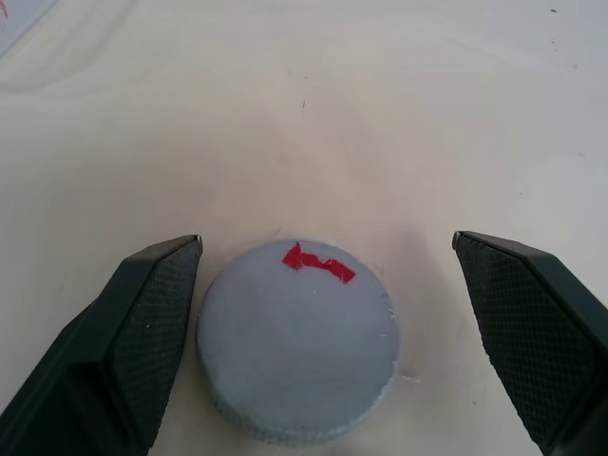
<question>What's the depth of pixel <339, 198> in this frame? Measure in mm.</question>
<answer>~135 mm.</answer>
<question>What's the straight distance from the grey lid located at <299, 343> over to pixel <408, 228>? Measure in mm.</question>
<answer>~63 mm.</answer>
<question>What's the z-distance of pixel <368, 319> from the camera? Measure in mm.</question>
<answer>~88 mm.</answer>
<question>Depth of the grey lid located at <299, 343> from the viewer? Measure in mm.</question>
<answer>~82 mm.</answer>
